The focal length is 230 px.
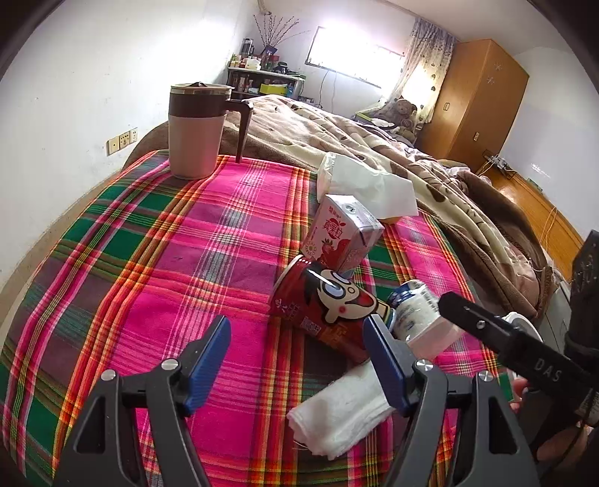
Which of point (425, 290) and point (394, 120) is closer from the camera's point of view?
point (425, 290)

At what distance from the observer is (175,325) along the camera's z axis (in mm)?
150

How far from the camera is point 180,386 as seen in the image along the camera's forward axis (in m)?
0.065

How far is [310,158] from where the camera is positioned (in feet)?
1.872

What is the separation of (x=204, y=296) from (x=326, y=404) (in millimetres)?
124

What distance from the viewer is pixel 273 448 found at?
0.110 meters

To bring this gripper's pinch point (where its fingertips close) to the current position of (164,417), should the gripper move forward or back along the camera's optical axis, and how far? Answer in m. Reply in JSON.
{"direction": "back", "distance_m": 0.084}

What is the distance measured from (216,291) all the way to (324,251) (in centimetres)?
10.2

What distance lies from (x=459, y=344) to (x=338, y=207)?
21.1cm

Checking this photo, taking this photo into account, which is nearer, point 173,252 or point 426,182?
point 173,252

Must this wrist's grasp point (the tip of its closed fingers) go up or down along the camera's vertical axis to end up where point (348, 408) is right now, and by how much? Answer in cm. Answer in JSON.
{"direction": "down", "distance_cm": 6.2}

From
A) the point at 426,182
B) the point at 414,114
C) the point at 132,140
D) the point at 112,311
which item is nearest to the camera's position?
the point at 112,311

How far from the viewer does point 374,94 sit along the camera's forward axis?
6.506 ft

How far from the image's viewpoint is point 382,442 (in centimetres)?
12.3

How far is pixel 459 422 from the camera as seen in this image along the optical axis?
0.050 m

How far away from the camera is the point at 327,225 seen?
0.201 meters

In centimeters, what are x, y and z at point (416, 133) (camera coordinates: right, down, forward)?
(137.1, -142.3, 207.7)

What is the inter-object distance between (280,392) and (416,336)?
0.342 feet

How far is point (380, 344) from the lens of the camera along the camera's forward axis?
0.295ft

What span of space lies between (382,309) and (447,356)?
0.128m

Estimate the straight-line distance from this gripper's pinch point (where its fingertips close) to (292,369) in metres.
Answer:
0.052

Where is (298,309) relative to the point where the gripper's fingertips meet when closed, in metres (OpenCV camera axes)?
(0.002, 0.000, 0.024)

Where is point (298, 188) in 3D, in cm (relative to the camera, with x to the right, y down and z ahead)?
(0.4, -10.5, 33.5)

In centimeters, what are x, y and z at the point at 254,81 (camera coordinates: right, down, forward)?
(-43.0, -181.7, 183.4)

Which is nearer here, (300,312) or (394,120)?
(300,312)

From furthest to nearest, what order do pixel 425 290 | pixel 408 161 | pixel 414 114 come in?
pixel 414 114 > pixel 408 161 > pixel 425 290

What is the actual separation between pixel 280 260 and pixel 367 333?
13.3 cm
